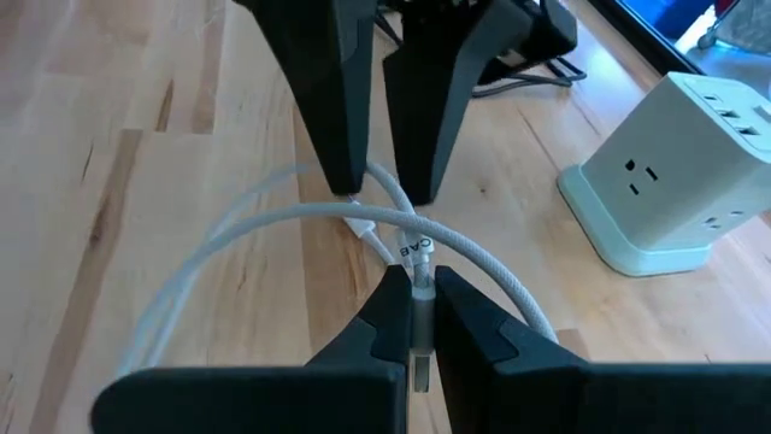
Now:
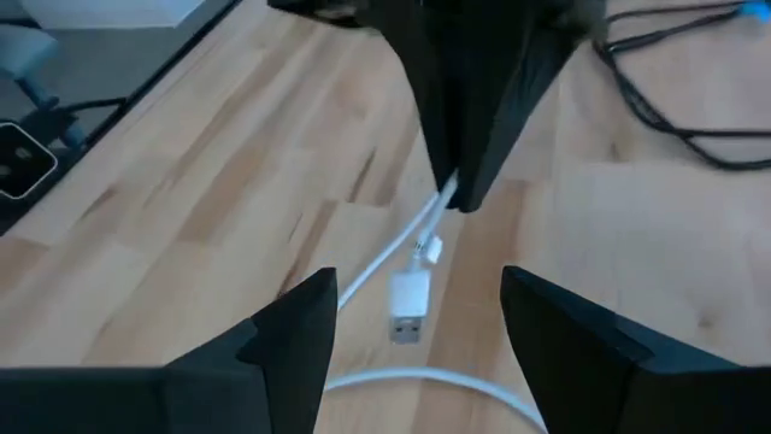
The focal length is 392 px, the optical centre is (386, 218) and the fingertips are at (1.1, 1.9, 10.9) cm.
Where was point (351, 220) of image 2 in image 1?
[167, 148]
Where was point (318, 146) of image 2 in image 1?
[86, 71]
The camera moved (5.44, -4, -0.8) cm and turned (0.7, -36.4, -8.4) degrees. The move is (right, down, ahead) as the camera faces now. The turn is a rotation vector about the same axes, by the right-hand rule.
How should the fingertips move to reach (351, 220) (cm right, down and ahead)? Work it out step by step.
Same point in image 1: (167, 148)
Lens distortion: small
With the camera's turn undone = (167, 148) rotated by (-0.7, 36.4, 8.4) degrees = (445, 151)
Disparity in x = 445 - 351 = 94 px
Pixels from centre = 445 - 386 = 59 px
Depth = (focal length × move right - pixels from centre × move ahead) / disparity = (392 × 5.44 - 59 × (-0.8)) / 94 = (2132.48 - (-47.2)) / 94 = 2179.68 / 94 = 23.2 cm
Right of the camera = (x - centre x) × depth / focal length = (351 - 386) × 23.2 / 392 = -2.1 cm
Down from the camera = (y - centre y) × depth / focal length = (220 - 218) × 23.2 / 392 = 0.1 cm
Offset = (right, down, depth) - fingertips = (-2.1, 0.1, 23.2) - (1.1, 1.9, 10.9) = (-3.2, -1.8, 12.3) cm
Between the fingers? no
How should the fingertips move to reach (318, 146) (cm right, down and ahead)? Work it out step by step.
Same point in image 1: (86, 71)
Lens distortion: small
With the camera's turn undone = (86, 71) rotated by (-0.7, 36.4, 8.4) degrees = (397, 87)
Disparity in x = 397 - 318 = 79 px
Pixels from centre = 397 - 386 = 11 px
Depth = (focal length × move right - pixels from centre × move ahead) / disparity = (392 × 5.44 - 11 × (-0.8)) / 79 = (2132.48 - (-8.8)) / 79 = 2141.28 / 79 = 27.1 cm
Right of the camera = (x - centre x) × depth / focal length = (318 - 386) × 27.1 / 392 = -4.7 cm
Down from the camera = (y - centre y) × depth / focal length = (146 - 218) × 27.1 / 392 = -5.0 cm
Offset = (right, down, depth) - fingertips = (-4.7, -5.0, 27.1) - (1.1, 1.9, 10.9) = (-5.8, -6.9, 16.2) cm
Between the fingers? no
